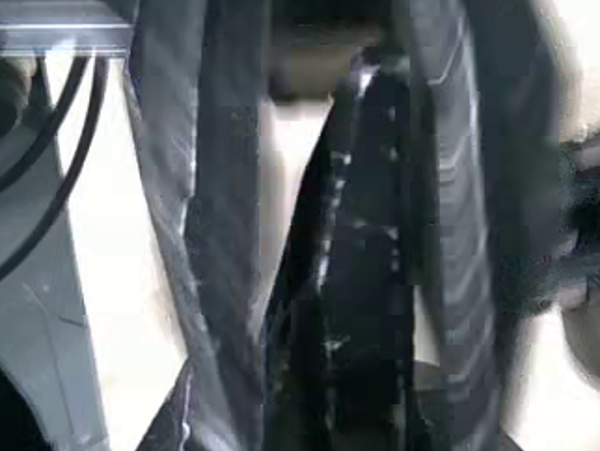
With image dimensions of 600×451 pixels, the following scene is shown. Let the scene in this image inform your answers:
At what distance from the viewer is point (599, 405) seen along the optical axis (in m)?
0.219

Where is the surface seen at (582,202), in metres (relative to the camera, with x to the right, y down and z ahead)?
(0.070, -0.005, 0.186)

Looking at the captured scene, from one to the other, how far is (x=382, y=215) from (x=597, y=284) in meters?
0.131

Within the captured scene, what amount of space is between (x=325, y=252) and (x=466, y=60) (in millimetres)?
26

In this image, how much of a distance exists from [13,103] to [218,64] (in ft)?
0.682

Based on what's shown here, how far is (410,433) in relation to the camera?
0.068 meters

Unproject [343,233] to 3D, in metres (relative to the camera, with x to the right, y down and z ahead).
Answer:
(0.004, 0.001, 0.065)

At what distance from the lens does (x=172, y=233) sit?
0.222ft

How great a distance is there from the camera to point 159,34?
7.5cm

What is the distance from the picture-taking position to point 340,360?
64 millimetres

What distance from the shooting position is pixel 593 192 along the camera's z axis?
18.6cm

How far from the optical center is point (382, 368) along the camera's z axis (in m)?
0.065

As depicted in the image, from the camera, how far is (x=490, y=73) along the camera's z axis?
0.075 m

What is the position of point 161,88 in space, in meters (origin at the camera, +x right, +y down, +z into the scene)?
(-0.013, -0.013, 0.072)

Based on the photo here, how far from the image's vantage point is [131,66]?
2.88 inches
